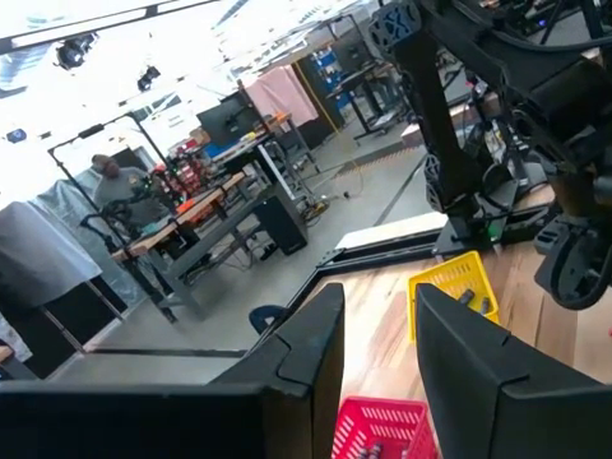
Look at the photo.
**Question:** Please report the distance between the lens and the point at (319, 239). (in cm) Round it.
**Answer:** 404 centimeters.

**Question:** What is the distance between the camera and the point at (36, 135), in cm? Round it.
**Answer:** 440 centimeters.

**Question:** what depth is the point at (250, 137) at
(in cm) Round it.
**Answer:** 486 centimeters.

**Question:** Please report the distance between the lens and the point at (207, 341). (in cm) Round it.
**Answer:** 337 centimeters.

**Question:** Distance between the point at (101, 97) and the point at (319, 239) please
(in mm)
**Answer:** 2831 millimeters.

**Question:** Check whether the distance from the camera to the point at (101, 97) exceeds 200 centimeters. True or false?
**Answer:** True.

